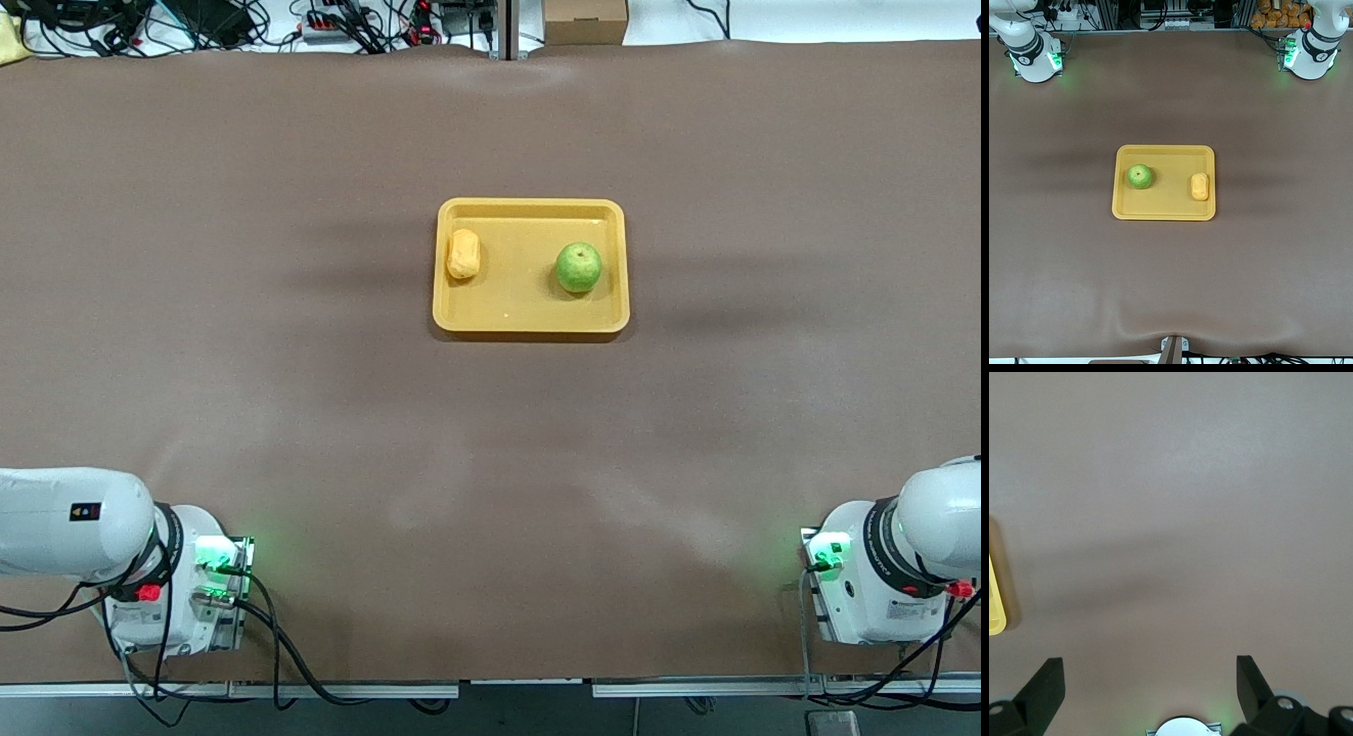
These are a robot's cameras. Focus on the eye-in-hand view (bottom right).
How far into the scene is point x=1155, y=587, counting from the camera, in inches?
About 25.0 inches
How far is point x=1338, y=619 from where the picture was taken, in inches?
About 25.4 inches
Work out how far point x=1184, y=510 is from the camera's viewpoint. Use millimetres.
About 600 millimetres
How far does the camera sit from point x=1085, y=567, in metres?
About 0.629 metres
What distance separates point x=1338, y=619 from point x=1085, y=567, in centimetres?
About 56.7 centimetres
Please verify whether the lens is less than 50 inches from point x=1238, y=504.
Yes
